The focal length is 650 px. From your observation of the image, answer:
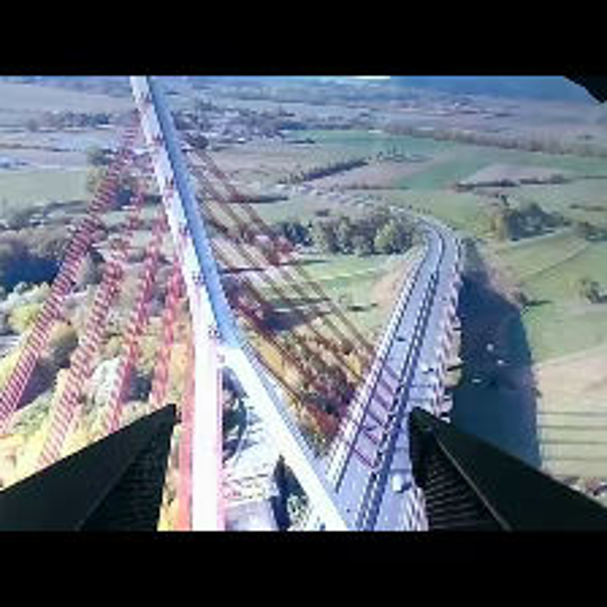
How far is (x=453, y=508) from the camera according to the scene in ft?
0.35
